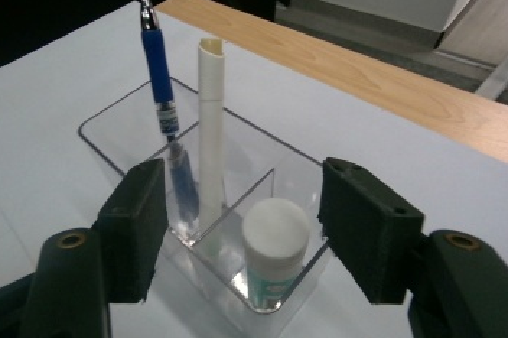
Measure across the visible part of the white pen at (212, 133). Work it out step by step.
Physical span ≈ 1.2 cm
Edges: (199, 133), (222, 133)
Span in the image = 222 - 199 = 23 px
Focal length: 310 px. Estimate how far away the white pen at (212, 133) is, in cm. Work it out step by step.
Depth = focal length * physical span / span in the image = 310 * 1.2 / 23 = 16.2 cm
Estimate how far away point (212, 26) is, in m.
0.453
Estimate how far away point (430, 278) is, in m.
0.064
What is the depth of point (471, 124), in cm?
29.2
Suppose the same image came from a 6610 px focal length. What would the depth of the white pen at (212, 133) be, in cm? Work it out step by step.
Depth = focal length * physical span / span in the image = 6610 * 1.2 / 23 = 344.9 cm
